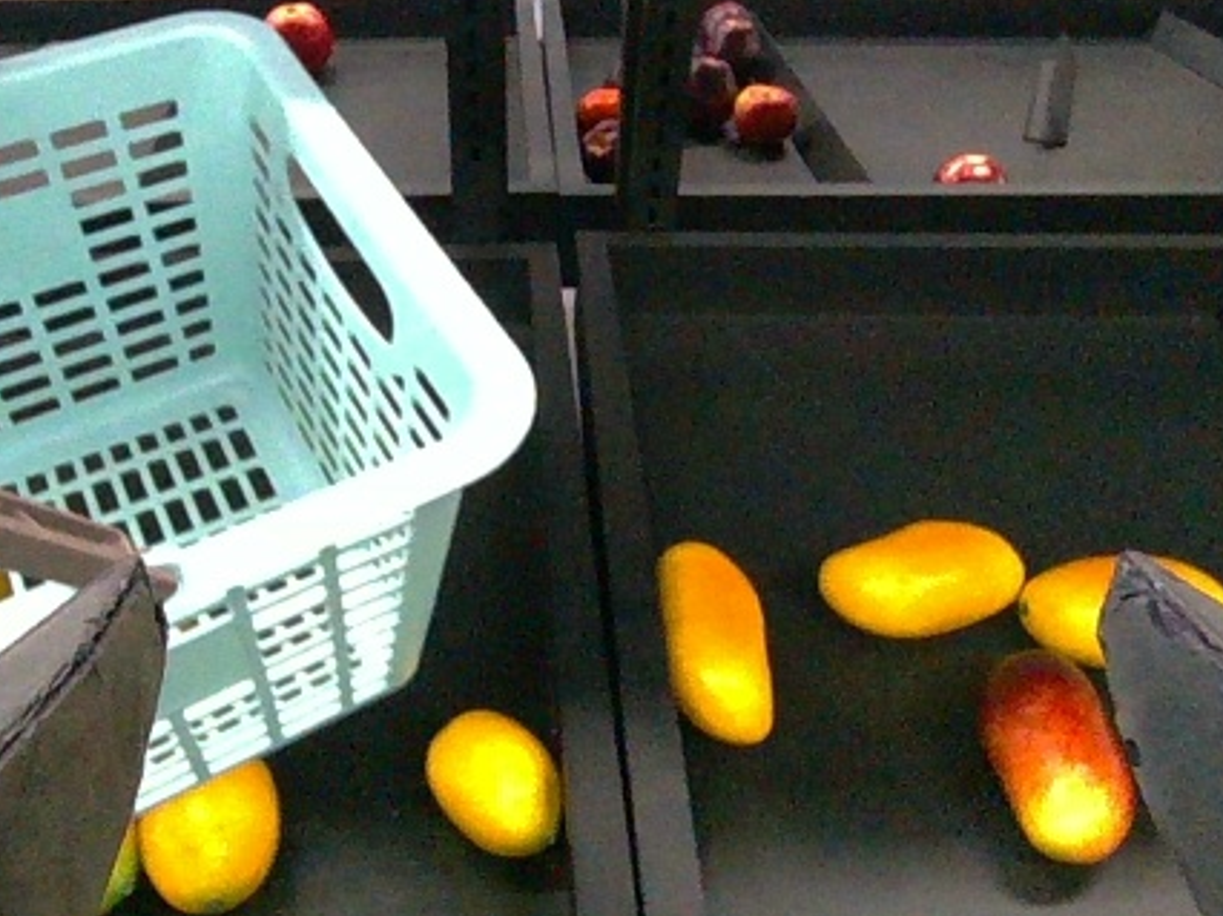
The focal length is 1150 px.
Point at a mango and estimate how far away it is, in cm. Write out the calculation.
Location: (1055, 756)
Edge pixels: (1011, 656), (1104, 860)
Size in the image = √((1104 − 1011)² + (860 − 656)²) = 224 px
True size ≈ 10.8 cm
Depth = focal length × true size ÷ size in the image = 1150 × 10.8 ÷ 224 = 55.4 cm
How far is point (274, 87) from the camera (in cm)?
48.2
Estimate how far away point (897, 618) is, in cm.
65.9
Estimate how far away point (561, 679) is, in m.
0.59
